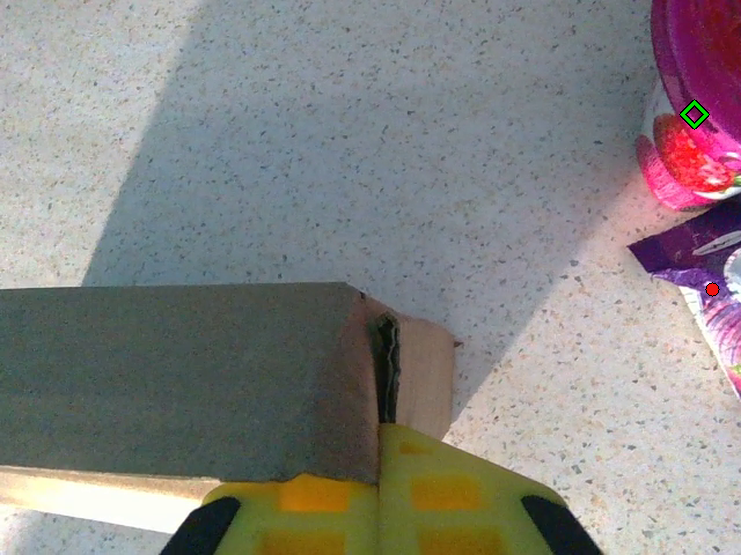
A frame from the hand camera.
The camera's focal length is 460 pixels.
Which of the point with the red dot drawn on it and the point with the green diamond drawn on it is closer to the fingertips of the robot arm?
point with the green diamond drawn on it
